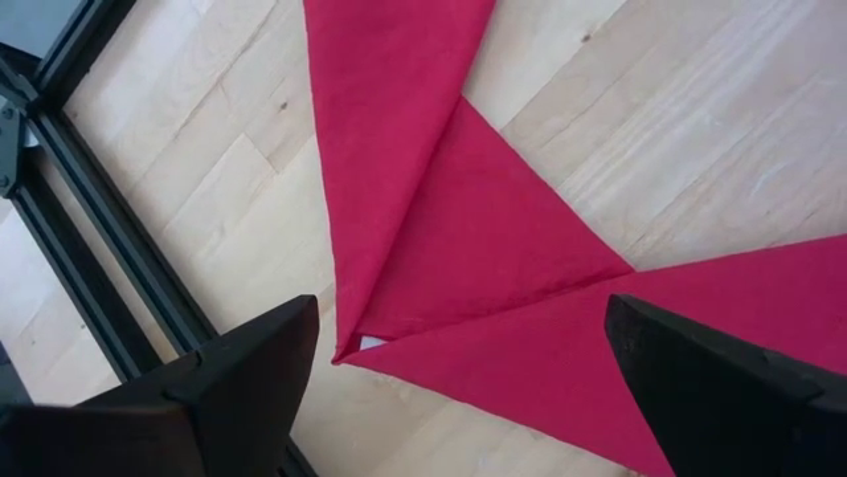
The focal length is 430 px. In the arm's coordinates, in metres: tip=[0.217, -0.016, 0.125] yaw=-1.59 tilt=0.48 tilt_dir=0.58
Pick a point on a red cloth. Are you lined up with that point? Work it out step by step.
Red cloth: at (478, 273)
Where the gripper would land: (515, 286)
Error right in the picture ≈ -0.020 m
Error up in the picture ≈ 0.007 m
Picture right, in the arm's axes = (cos(yaw), sin(yaw)) = (cos(-1.59), sin(-1.59)) = (-0.019, -1.000)
Picture up, in the arm's axes = (-sin(yaw), cos(yaw)) = (1.000, -0.019)
Move = error right * picture right + error up * picture up = -0.020 * (-0.019, -1.000) + 0.007 * (1.000, -0.019) = (0.007, 0.020) m
Target = tip + move = (0.217, -0.016) + (0.007, 0.020) = (0.224, 0.004) m
Length of the move = sqrt(0.007^2 + 0.020^2) = 0.021 m
Lined up (within 0.02 m)? 0.021 >= 0.02, so no
